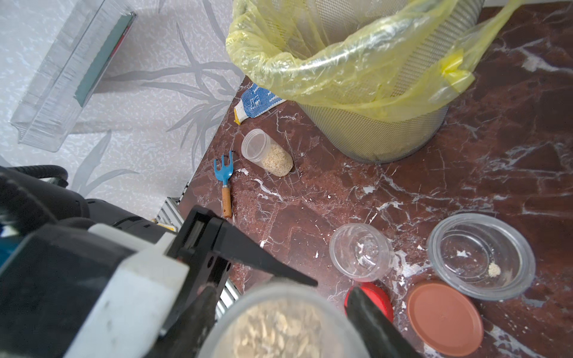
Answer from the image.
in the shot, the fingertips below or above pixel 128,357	above
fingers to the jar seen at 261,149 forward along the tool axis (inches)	14.1
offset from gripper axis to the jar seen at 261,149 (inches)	1.7 left, then 2.1 down
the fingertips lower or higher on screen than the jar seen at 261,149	lower
